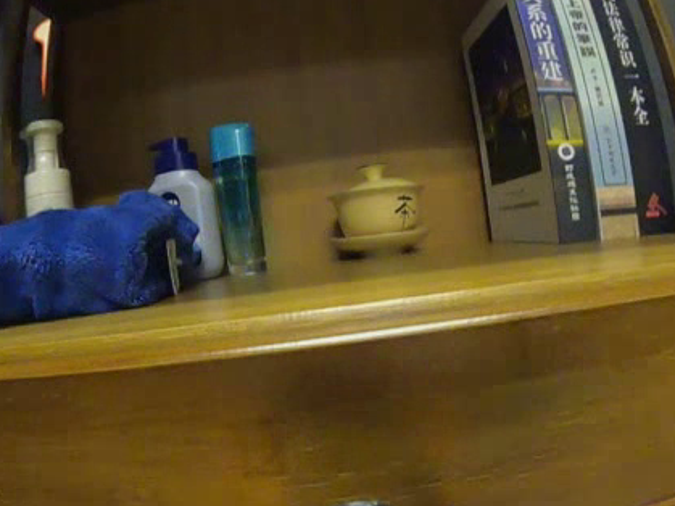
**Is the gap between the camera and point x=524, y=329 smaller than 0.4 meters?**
Yes.

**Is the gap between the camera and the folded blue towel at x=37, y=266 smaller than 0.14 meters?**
No.

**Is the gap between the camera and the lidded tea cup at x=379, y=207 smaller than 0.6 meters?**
Yes.

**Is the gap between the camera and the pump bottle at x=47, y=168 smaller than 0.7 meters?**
Yes.

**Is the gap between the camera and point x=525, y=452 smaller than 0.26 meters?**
Yes.

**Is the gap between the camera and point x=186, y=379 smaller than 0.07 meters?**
No.

